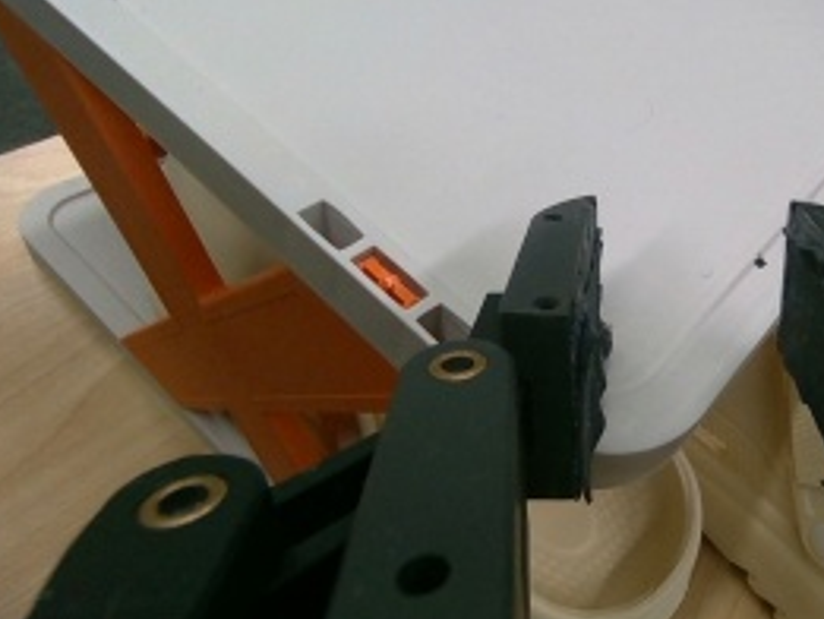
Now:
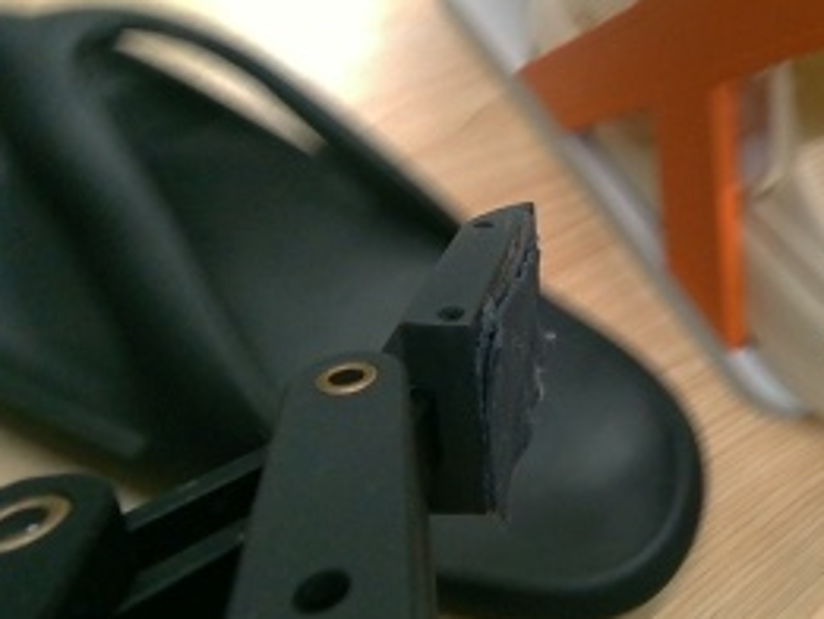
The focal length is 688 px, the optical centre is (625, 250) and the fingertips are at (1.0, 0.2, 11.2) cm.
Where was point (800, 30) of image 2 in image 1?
[300, 387]
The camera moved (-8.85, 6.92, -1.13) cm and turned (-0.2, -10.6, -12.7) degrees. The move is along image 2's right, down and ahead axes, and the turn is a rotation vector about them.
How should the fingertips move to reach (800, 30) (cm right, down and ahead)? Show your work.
Match in image 1: (300, 387)
Lens distortion: small
With the camera's turn undone = (300, 387) rotated by (0.2, 10.6, 12.7) degrees = (424, 319)
Shift in x = 424 − 800 = -376 px
Pixels from centre = 424 − 625 = -201 px
Depth = (focal length × move right − pixels from centre × move ahead) ÷ shift = (688 × (-8.85) − (-201) × (-1.13)) ÷ (-376) = (-6088.8 − 227.13) ÷ (-376) = -6315.93 ÷ (-376) = 16.8 cm
Right of the camera = (x − centre x) × depth ÷ focal length = (800 − 625) × 16.8 ÷ 688 = 4.3 cm
Down from the camera = (y − centre y) × depth ÷ focal length = (30 − 250) × 16.8 ÷ 688 = -5.4 cm
Offset = (right, down, depth) − fingertips = (4.3, -5.4, 16.8) − (1.0, 0.2, 11.2) = (3.3, -5.6, 5.6) cm
Is that point where the fingertips would close? no
